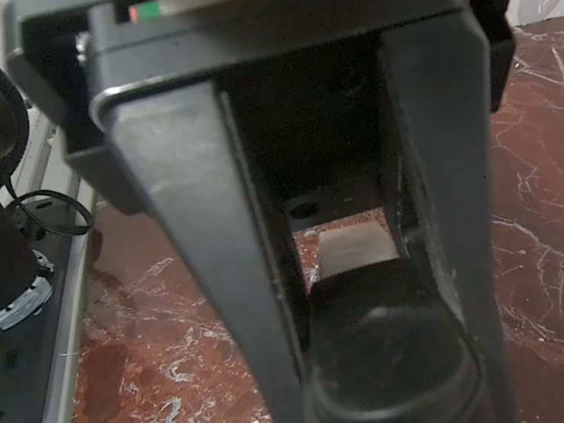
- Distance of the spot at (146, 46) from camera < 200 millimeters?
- yes
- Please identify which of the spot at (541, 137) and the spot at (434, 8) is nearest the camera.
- the spot at (434, 8)
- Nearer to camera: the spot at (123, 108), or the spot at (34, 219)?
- the spot at (123, 108)
